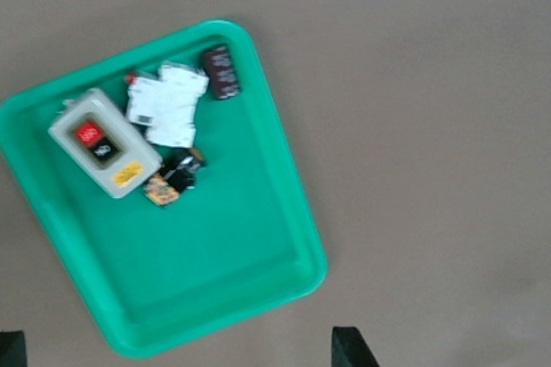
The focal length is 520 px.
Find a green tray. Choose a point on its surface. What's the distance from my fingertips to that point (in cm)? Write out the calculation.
Where the fingertips would meet: pixel (182, 338), depth ≈ 16.4 cm
Green tray: pixel (179, 271), depth ≈ 59.5 cm
Forward = object depth - fingertip depth = 59.5 - 16.4 = 43.1 cm
Right of the fingertips ≈ -3.1 cm
Down from the fingertips ≈ 8.5 cm
Straight-line distance = √(forward² + right² + down²) = √(43.1² + (-3.1)² + 8.5²) = 44.0 cm
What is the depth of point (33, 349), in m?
0.605
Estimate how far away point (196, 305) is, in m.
0.607
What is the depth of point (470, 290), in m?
0.660
